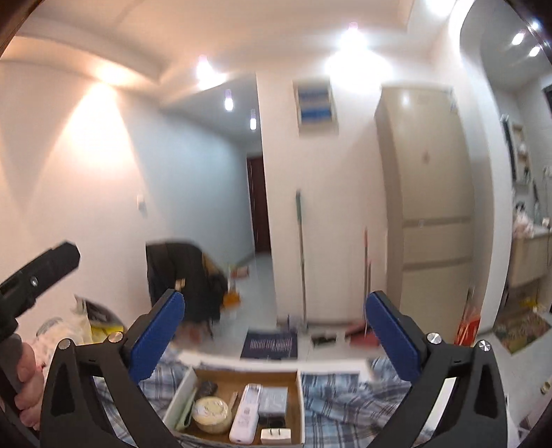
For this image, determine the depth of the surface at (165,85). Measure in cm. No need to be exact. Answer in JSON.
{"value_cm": 168}
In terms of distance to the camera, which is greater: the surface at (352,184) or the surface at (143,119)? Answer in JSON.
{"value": "surface at (143,119)"}
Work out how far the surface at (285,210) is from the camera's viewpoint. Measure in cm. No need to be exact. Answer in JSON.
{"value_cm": 171}
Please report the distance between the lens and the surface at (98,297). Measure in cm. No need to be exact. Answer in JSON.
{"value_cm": 125}
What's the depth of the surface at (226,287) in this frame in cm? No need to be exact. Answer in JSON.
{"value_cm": 151}
